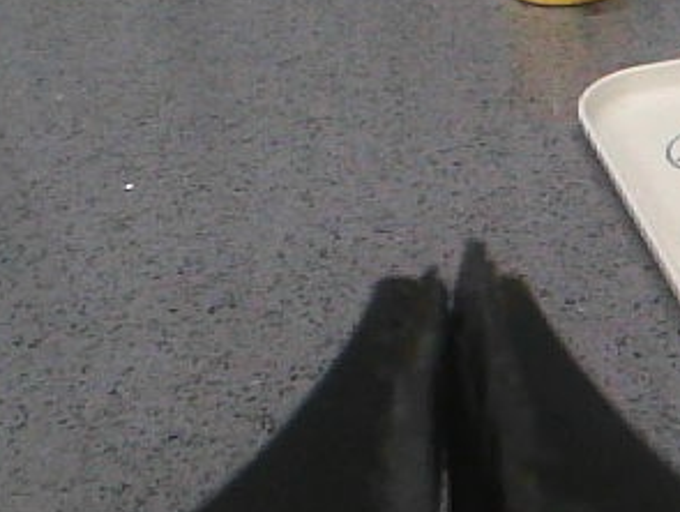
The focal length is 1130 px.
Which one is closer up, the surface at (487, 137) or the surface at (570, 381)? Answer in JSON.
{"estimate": "surface at (570, 381)"}

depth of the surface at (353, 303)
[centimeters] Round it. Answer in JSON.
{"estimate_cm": 40}

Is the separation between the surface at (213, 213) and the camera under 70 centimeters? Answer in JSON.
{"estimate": true}

